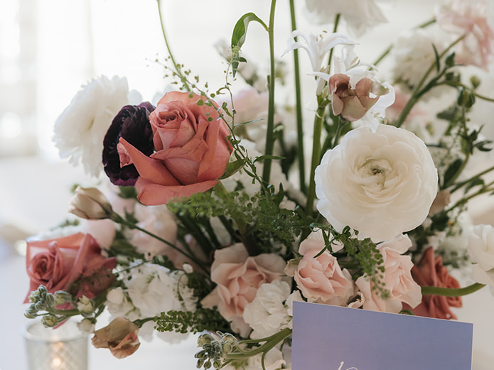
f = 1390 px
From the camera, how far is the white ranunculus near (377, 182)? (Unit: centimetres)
85.9

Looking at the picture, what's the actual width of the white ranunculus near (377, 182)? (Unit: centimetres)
7.5

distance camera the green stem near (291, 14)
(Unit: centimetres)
98.8

